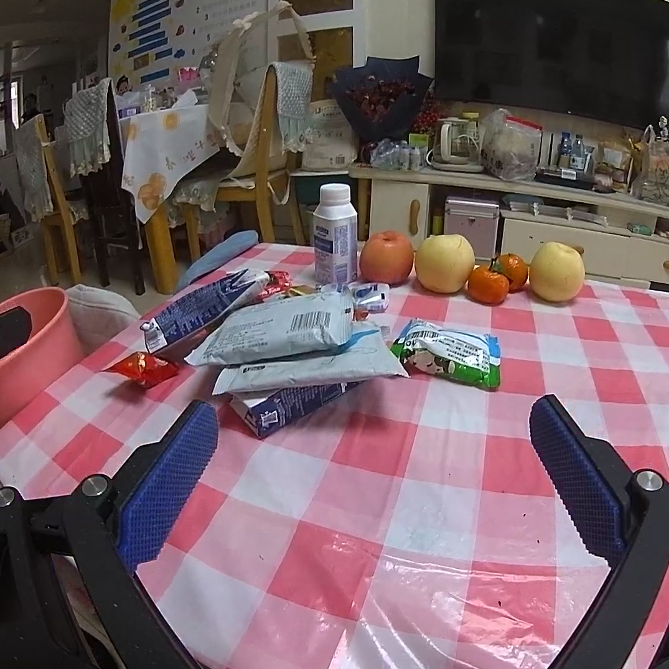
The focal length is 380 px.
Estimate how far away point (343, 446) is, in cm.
27.4
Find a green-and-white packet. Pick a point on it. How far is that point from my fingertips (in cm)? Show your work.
Where the fingertips would meet: pixel (380, 400), depth ~ 12.9 cm
Green-and-white packet: pixel (450, 360), depth ~ 33.9 cm
Forward = object depth - fingertip depth = 33.9 - 12.9 = 21.0 cm
Right of the fingertips ~ 6.5 cm
Down from the fingertips ~ 2.2 cm
Total distance = sqrt(forward**2 + right**2 + down**2) = sqrt(21.0**2 + 6.5**2 + 2.2**2) = 22.1 cm
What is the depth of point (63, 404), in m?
0.275
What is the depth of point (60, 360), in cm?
31.9
